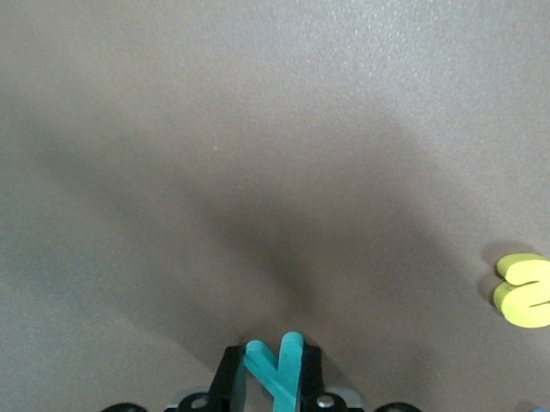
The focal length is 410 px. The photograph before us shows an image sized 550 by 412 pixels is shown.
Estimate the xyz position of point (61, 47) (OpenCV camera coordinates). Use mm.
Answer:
(-71, -53, 140)

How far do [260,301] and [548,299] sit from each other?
0.099m

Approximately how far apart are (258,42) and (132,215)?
0.075 m

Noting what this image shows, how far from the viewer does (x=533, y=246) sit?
0.434 feet

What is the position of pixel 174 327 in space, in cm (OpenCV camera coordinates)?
(-3.9, 4.7, 15.9)

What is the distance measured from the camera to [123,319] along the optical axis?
16.1 centimetres

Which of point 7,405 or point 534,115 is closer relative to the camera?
point 534,115

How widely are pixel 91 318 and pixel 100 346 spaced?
0.013 meters

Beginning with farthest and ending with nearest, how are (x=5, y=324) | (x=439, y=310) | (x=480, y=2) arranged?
(x=5, y=324) → (x=439, y=310) → (x=480, y=2)

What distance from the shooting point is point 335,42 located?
0.417 ft

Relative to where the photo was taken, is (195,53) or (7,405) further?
(7,405)

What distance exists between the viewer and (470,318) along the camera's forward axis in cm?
14.1

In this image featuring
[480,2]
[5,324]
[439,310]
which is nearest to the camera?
[480,2]

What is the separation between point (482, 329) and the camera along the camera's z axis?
0.141 m

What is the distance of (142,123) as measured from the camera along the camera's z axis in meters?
0.142

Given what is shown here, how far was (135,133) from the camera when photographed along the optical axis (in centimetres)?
14.3

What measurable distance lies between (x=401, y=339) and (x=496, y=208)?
58mm

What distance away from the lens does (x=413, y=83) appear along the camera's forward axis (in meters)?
0.126

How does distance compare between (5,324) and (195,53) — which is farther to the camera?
(5,324)

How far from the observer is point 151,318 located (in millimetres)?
159

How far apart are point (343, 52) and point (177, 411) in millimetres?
118

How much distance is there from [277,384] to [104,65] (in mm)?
124

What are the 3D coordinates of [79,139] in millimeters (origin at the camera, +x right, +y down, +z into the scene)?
(-69, -23, 147)
